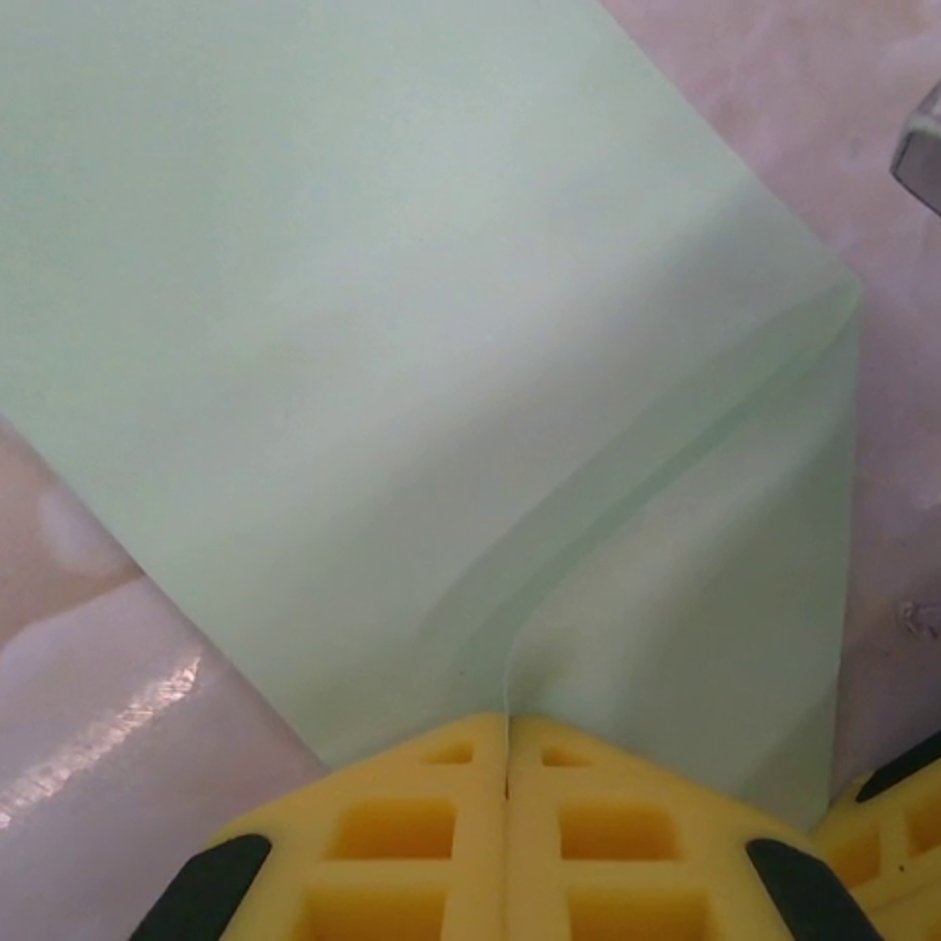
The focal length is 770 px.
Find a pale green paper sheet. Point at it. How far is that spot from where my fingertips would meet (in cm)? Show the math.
Where the fingertips would meet: at (509, 758), depth ≈ 9.4 cm
Pale green paper sheet: at (391, 308), depth ≈ 9.8 cm
Forward = object depth − fingertip depth = 9.8 − 9.4 = 0.4 cm
Right of the fingertips ≈ -1.5 cm
Down from the fingertips ≈ -5.6 cm
Distance = √(forward² + right² + down²) = √(0.4² + (-1.5)² + (-5.6)²) = 5.8 cm
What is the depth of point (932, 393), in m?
0.117
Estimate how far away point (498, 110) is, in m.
0.104
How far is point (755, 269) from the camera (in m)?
0.111
